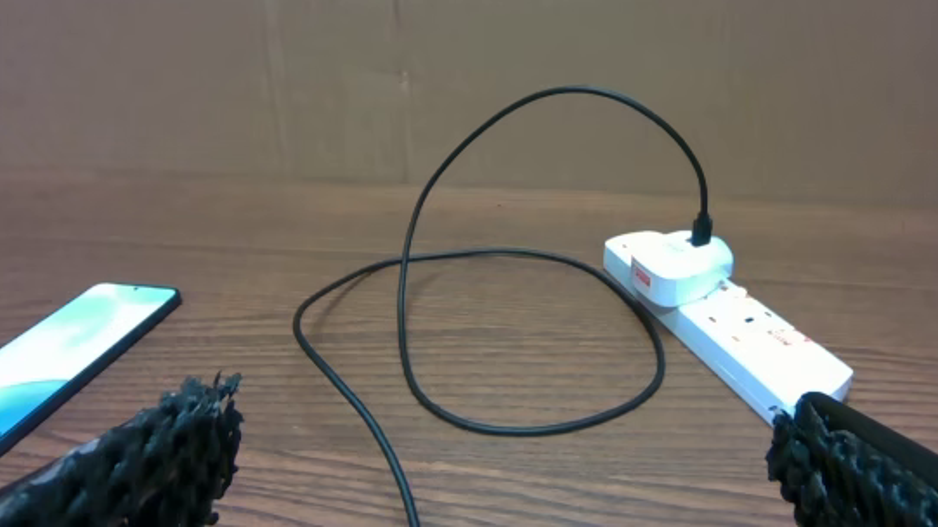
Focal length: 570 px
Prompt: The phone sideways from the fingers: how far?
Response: 30.5 cm to the left, approximately.

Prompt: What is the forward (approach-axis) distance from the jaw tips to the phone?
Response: Around 20.3 cm to go.

